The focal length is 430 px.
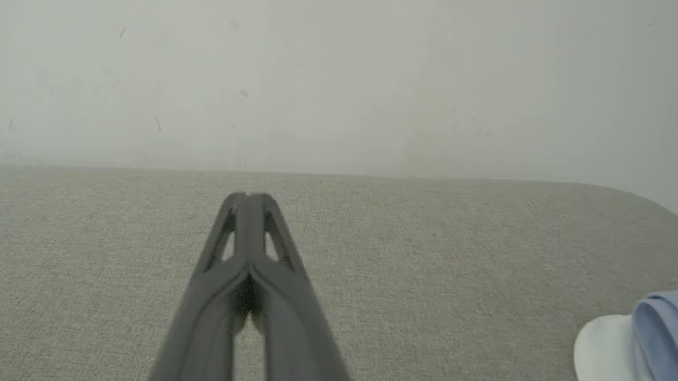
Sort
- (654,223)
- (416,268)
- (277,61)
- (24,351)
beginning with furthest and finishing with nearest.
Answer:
(277,61)
(654,223)
(416,268)
(24,351)

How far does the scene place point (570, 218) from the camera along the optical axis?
0.399m

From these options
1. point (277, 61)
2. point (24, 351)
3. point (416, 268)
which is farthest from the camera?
point (277, 61)

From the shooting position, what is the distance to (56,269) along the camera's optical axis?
281mm

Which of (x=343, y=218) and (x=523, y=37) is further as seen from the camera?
(x=523, y=37)

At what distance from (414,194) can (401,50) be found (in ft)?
0.633

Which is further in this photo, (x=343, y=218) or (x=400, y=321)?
(x=343, y=218)

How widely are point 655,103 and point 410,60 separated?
28.8 cm

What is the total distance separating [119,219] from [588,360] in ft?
1.081

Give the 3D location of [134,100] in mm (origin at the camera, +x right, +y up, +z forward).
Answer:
(-267, 117, 523)

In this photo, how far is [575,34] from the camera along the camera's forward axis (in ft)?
1.675

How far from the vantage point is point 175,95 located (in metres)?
0.522

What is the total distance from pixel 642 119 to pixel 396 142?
0.930 feet

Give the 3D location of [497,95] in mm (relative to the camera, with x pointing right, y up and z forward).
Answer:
(186, 115, 548)

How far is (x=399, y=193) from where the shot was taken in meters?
0.410

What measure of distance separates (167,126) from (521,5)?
44.4 centimetres

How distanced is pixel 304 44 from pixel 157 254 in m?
0.308

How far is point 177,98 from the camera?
1.722 ft

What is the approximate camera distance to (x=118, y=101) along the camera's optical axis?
522mm

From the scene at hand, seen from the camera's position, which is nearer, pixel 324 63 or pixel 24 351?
pixel 24 351

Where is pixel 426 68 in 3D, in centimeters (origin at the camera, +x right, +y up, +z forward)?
(10.1, 14.4, 52.4)

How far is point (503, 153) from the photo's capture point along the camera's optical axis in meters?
0.592

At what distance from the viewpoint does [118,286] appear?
0.273 m
